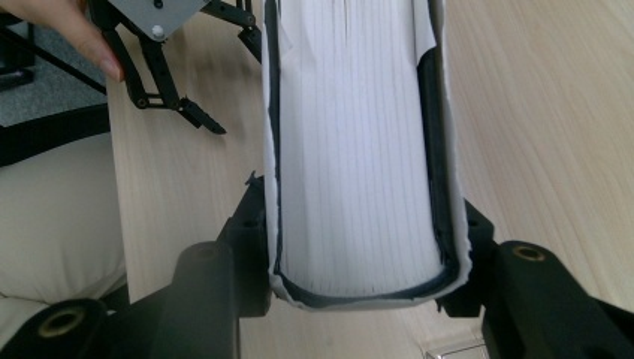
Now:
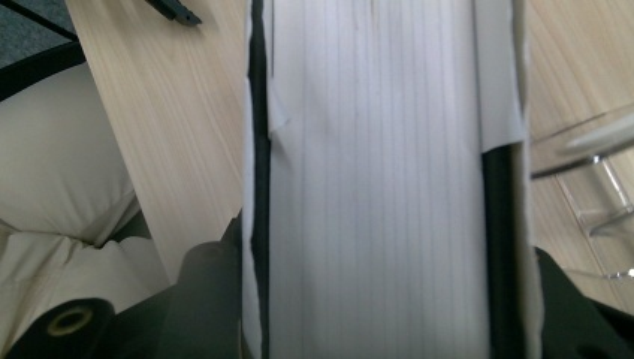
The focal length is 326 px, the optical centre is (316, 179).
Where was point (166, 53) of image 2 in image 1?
[189, 163]
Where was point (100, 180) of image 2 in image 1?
[99, 252]
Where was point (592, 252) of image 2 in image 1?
out of view
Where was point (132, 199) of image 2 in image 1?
[124, 272]
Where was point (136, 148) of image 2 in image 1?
[140, 253]
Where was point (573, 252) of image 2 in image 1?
out of view
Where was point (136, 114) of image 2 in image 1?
[148, 218]
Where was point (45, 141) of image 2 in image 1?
[55, 208]
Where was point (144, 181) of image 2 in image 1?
[140, 288]
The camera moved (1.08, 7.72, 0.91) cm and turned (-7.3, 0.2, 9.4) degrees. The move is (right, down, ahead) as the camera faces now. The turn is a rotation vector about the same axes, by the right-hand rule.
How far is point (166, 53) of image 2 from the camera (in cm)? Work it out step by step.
Same point in image 1: (189, 163)
Lens distortion: small
Without the rotation = (189, 163) rotated by (7.3, -0.2, -9.4) degrees = (182, 142)
Shift in y = 142 - 53 = 89 px
Pixels from centre = 142 - 179 = -37 px
Depth = (focal length * move down - pixels from centre * move ahead) / shift = (326 * 7.72 - (-37) * 0.91) / 89 = (2516.72 - (-33.67)) / 89 = 2550.39 / 89 = 28.7 cm
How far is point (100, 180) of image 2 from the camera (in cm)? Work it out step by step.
Same point in image 1: (99, 252)
Lens distortion: small
Without the rotation = (99, 252) rotated by (7.3, -0.2, -9.4) degrees = (114, 243)
Shift in y = 243 - 180 = 63 px
Pixels from centre = 243 - 179 = 64 px
Depth = (focal length * move down - pixels from centre * move ahead) / shift = (326 * 7.72 - 64 * 0.91) / 63 = (2516.72 - 58.24) / 63 = 2458.48 / 63 = 39.0 cm
